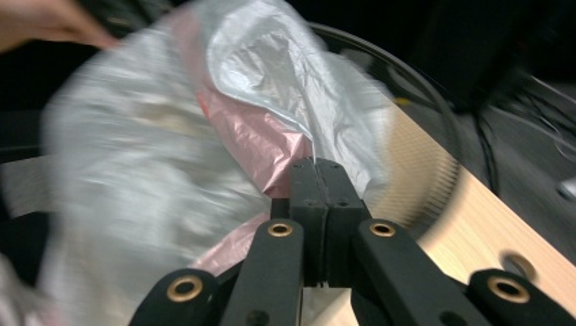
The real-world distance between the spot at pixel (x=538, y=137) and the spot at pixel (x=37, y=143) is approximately 7.3 feet.
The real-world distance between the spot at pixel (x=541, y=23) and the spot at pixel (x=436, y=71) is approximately 1.5 feet.
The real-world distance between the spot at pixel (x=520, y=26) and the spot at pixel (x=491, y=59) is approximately 0.6 feet.
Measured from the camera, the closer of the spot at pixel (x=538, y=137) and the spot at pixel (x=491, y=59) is the spot at pixel (x=491, y=59).
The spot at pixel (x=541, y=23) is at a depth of 4.2 feet.
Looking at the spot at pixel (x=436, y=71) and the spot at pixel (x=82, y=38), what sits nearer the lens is the spot at pixel (x=82, y=38).
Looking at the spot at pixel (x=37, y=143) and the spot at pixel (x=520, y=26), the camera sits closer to the spot at pixel (x=37, y=143).
